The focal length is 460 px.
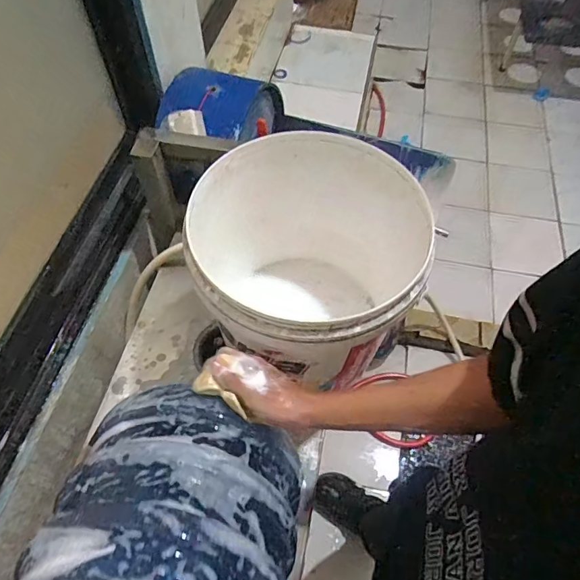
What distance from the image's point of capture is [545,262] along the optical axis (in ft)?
6.018

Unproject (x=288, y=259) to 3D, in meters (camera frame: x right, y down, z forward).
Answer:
(-0.002, -0.055, 0.834)

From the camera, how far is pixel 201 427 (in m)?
0.492

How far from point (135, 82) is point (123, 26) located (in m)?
0.108

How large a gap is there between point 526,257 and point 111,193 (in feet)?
5.156

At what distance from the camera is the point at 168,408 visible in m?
0.498

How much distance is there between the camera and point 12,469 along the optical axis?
2.342 feet

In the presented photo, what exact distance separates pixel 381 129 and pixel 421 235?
1800 mm

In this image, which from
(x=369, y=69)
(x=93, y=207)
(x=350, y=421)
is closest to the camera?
(x=350, y=421)

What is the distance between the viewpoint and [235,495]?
17.24 inches

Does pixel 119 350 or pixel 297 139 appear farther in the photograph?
pixel 119 350

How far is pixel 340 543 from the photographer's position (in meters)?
1.268

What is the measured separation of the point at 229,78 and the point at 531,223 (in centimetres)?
145.7

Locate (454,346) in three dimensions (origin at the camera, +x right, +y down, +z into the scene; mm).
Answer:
(559, 193, 1556)

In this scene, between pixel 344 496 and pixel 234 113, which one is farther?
pixel 344 496

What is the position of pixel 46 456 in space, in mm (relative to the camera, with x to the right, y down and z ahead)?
(-419, 286, 781)

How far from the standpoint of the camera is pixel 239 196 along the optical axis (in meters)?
0.679

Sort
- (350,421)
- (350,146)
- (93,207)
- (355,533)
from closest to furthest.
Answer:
(350,421), (350,146), (93,207), (355,533)

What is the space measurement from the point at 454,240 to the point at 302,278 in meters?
1.177

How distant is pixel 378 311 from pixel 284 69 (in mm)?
1822

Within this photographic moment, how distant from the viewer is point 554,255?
183.6cm

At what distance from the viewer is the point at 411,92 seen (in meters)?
2.331
